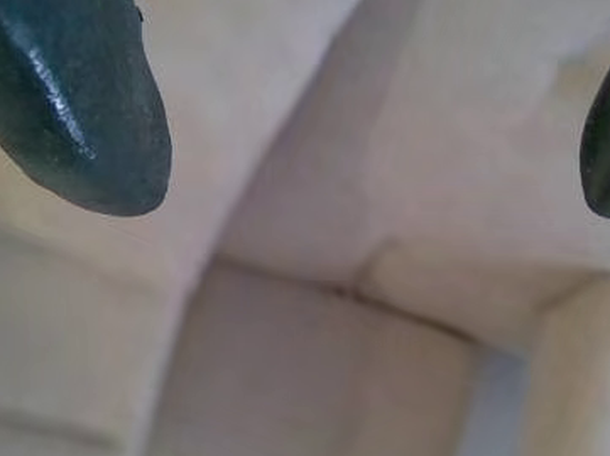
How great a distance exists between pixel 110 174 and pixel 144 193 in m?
0.01

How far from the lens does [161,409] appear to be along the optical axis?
1.07 metres

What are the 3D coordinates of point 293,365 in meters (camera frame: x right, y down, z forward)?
(-0.020, 0.227, 1.115)

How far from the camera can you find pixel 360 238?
980mm

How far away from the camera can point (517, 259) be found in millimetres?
933

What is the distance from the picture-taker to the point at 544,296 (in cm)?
98.9

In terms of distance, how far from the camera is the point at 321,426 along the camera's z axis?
108.3 cm

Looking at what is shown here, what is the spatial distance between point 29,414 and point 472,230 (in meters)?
0.62

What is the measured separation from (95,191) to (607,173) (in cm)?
7.0

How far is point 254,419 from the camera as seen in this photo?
3.521 feet

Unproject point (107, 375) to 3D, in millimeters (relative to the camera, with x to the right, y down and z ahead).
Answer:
(-256, 192, 878)

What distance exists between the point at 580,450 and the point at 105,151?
0.93 meters

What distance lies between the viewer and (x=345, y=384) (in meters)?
1.12

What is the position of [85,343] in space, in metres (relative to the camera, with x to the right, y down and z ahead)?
(-0.286, 0.151, 0.884)

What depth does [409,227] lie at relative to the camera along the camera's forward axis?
3.075 ft

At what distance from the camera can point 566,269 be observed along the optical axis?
0.93 m
